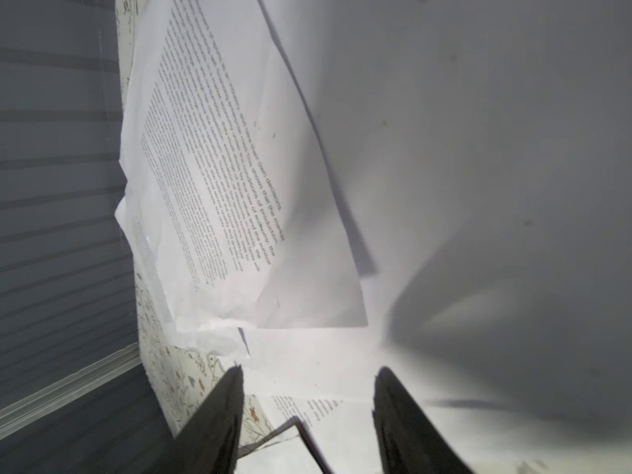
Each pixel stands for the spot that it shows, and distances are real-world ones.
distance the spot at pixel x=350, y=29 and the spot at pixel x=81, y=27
Just about 314 millimeters.

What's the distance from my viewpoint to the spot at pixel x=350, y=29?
Around 81 millimeters.

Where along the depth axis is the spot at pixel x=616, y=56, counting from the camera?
That's 50 millimeters.

